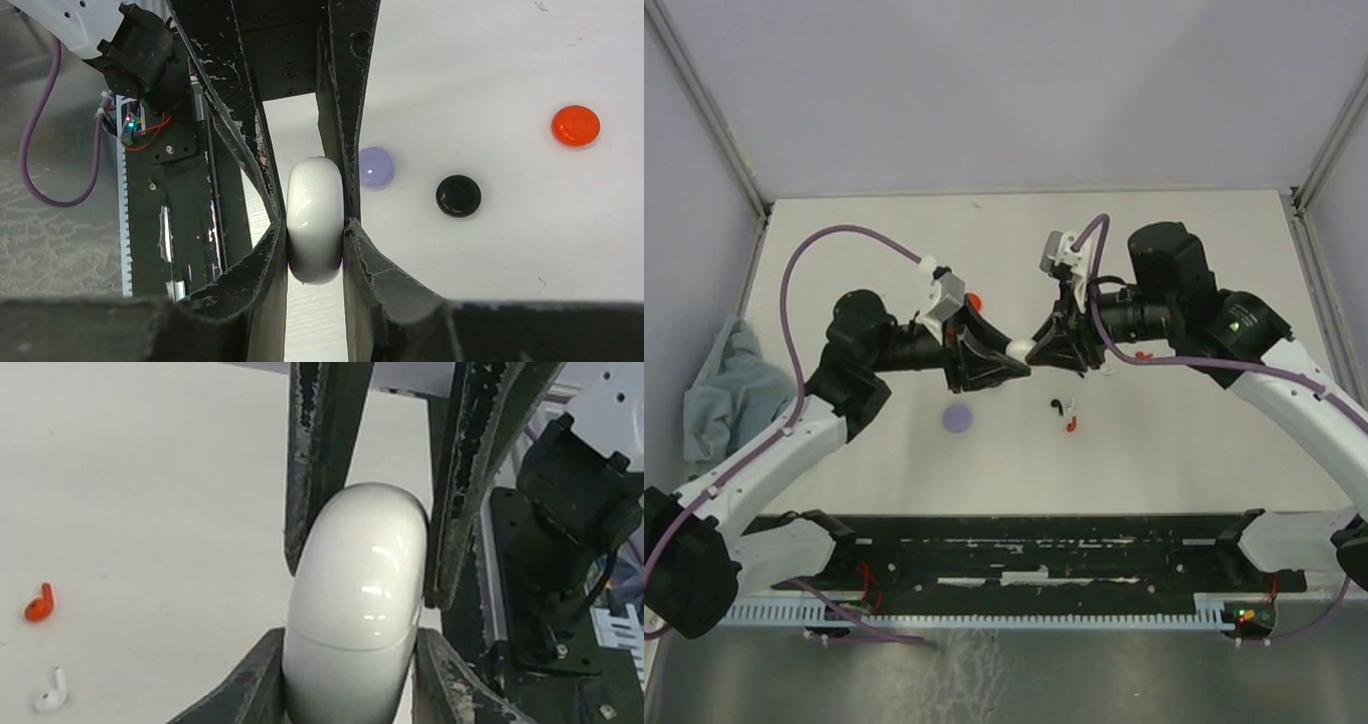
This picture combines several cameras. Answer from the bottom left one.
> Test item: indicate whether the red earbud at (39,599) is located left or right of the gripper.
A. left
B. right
A
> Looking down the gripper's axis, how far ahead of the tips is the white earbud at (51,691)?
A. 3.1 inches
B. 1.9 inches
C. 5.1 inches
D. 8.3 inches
C
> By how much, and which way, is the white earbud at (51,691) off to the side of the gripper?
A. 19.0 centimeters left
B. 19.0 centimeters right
A
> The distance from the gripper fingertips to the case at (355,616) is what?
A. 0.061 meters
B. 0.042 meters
B
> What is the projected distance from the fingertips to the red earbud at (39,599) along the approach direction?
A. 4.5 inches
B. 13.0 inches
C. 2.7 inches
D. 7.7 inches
D
